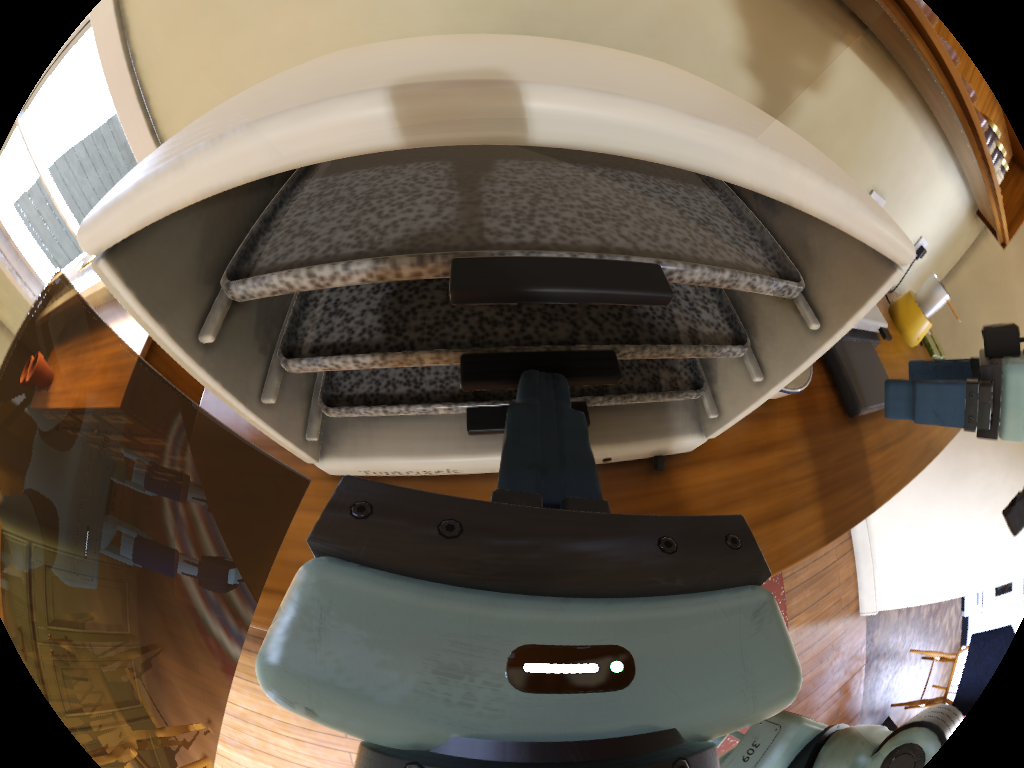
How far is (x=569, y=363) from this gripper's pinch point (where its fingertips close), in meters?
0.025

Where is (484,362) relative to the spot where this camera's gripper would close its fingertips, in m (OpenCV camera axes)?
(-0.026, -0.017, 0.008)

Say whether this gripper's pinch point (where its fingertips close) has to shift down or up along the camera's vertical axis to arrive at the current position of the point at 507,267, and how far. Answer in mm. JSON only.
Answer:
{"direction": "up", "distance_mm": 46}

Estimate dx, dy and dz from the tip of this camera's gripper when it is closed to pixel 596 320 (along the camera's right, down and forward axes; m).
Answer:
(0.037, -0.044, 0.038)

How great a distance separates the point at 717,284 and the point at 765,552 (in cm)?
29.2

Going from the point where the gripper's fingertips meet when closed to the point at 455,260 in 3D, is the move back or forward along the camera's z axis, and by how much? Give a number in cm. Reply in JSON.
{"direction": "back", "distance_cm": 4.4}

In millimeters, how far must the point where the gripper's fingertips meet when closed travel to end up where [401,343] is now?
80

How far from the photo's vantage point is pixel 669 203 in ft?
0.534

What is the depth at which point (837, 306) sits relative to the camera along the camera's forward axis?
12.0 centimetres

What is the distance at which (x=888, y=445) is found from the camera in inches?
12.19

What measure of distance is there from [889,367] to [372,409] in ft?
3.051

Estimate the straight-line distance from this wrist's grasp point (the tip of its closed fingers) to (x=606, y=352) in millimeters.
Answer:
45

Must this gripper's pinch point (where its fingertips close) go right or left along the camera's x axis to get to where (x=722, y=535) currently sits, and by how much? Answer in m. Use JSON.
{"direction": "right", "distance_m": 0.034}

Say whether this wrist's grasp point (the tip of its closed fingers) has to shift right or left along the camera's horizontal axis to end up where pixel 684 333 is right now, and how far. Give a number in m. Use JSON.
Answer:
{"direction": "right", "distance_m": 0.096}

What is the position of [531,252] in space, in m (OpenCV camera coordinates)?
(0.007, -0.046, 0.113)

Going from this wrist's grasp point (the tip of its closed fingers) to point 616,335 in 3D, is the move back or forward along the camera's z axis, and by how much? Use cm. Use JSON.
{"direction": "forward", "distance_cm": 3.3}

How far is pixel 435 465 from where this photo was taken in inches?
9.48

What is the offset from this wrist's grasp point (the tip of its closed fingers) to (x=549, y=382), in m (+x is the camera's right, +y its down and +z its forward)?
(0.003, -0.007, -0.015)

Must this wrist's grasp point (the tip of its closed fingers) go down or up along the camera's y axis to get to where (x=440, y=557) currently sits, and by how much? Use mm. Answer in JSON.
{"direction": "down", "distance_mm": 23}

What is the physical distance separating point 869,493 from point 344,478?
0.600m
